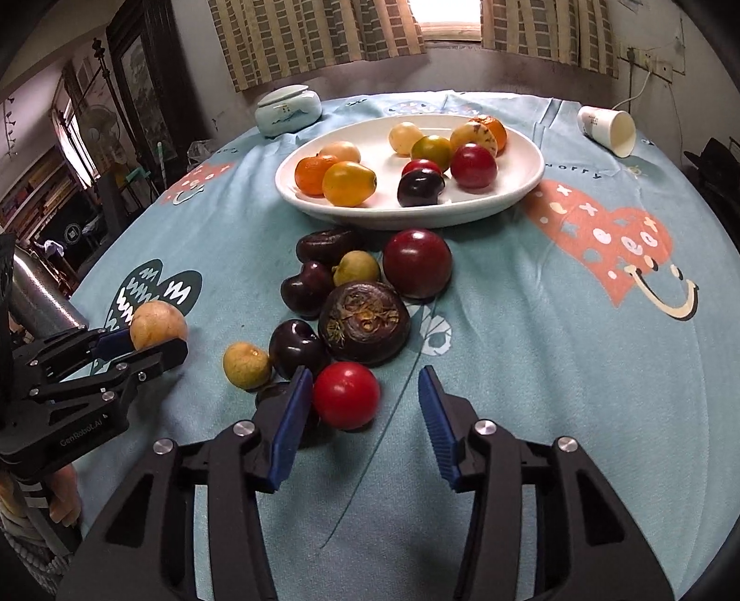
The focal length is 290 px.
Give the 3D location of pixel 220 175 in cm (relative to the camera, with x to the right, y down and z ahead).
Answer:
(-24.3, -20.3, 39.0)

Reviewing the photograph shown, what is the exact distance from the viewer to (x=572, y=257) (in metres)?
0.160

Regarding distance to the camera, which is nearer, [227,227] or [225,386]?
[225,386]

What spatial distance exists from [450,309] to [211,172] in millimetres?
480

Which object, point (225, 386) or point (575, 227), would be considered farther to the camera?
point (575, 227)

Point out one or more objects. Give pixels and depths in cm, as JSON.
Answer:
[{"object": "mangosteen", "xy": [365, 323], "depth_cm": 13.7}, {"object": "red tomato-like fruit", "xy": [346, 392], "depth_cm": 11.2}]

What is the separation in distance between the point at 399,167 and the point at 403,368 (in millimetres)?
214

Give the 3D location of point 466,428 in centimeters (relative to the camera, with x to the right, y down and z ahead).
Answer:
(2.8, 3.7, 7.4)

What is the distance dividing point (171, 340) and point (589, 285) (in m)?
0.259

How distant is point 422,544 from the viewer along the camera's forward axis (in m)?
0.084

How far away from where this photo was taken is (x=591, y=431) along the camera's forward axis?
0.095 meters

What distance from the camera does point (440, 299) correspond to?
162 mm

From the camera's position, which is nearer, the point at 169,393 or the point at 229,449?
the point at 229,449

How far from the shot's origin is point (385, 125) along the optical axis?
32.4 cm

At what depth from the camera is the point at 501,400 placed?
11.9 cm

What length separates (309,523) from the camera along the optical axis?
97mm

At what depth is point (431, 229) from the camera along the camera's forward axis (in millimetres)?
197

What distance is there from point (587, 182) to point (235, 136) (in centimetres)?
162.8
